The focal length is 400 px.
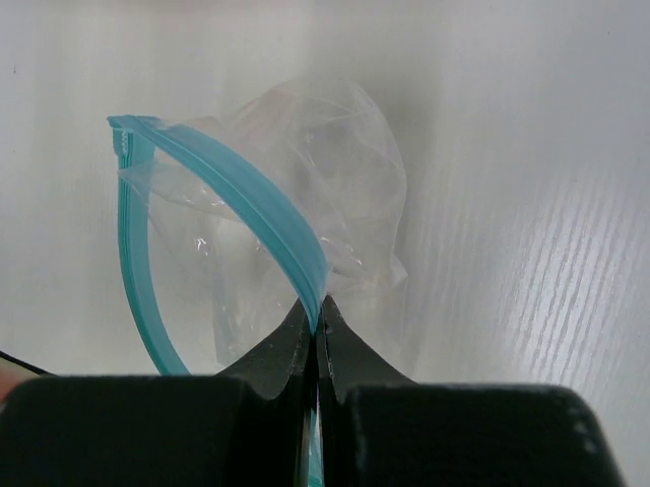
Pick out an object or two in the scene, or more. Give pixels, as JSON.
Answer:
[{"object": "zip strip", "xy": [238, 203]}]

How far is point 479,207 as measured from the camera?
199mm

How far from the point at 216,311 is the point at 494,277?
0.168 meters

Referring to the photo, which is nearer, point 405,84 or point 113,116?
point 405,84

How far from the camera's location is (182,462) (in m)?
0.030

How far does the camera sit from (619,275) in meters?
0.182

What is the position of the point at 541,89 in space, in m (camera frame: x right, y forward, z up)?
(0.102, 0.185, 0.074)

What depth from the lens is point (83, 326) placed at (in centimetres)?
30.1

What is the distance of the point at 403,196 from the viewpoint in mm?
211

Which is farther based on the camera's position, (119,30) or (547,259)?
(119,30)

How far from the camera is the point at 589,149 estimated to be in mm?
181

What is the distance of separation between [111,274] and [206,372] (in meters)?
0.101

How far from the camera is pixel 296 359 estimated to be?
8.5cm

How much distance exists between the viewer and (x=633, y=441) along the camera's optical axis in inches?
7.37

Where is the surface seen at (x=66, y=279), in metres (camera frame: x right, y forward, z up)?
(-0.198, 0.302, -0.025)

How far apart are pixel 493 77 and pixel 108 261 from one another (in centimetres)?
27.3

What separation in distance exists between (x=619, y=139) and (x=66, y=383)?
0.219m

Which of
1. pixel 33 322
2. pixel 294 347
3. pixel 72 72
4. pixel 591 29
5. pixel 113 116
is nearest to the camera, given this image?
pixel 294 347
